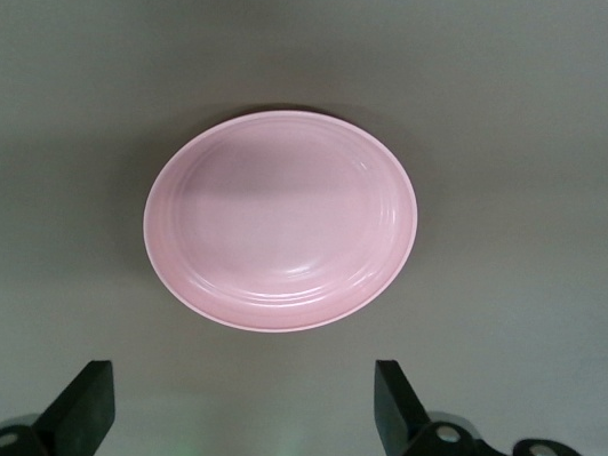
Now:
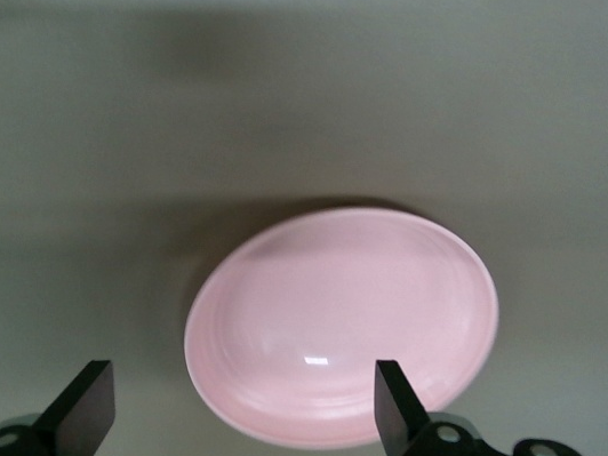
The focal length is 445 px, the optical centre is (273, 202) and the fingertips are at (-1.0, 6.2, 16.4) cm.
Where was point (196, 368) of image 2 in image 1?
[159, 262]
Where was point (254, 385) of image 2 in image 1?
[214, 280]
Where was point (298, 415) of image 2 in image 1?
[257, 306]
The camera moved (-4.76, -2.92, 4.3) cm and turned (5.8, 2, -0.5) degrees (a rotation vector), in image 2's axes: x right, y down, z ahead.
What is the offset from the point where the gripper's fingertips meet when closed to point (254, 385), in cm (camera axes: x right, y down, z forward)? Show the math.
In image 1: (214, 280)
Lens distortion: small
Without the rotation = (214, 280) rotated by (-5.8, -2, 0.5) degrees = (196, 327)
Disparity in x = 196 − 254 = -58 px
Pixels from centre = 196 − 273 = -77 px
Depth = (focal length × move right − pixels from centre × move ahead) / disparity = (445 × (-4.76) − (-77) × 4.3) / (-58) = (-2118.2 − (-331.1)) / (-58) = -1787.1 / (-58) = 30.8 cm
Right of the camera = (x − centre x) × depth / focal length = (254 − 273) × 30.8 / 445 = -1.3 cm
Down from the camera = (y − centre y) × depth / focal length = (385 − 202) × 30.8 / 445 = 12.7 cm
Offset = (right, down, depth) − fingertips = (-1.3, 12.7, 30.8) − (-1.0, 6.2, 16.4) = (-0.3, 6.5, 14.4) cm
Between the fingers? no
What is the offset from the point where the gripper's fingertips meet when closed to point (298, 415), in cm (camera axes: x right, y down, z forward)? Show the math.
In image 1: (257, 306)
Lens distortion: small
Without the rotation = (257, 306) rotated by (-5.8, -2, 0.5) degrees = (240, 355)
Disparity in y = 355 − 415 = -60 px
Pixels from centre = 355 − 202 = 153 px
Depth = (focal length × move down − pixels from centre × move ahead) / disparity = (445 × (-2.92) − 153 × 4.3) / (-60) = (-1299.4 − 657.9) / (-60) = -1957.3 / (-60) = 32.6 cm
Right of the camera ≈ 1.9 cm
Down from the camera ≈ 15.8 cm
Offset = (right, down, depth) − fingertips = (1.9, 15.8, 32.6) − (-1.0, 6.2, 16.4) = (2.9, 9.6, 16.2) cm
Between the fingers? no
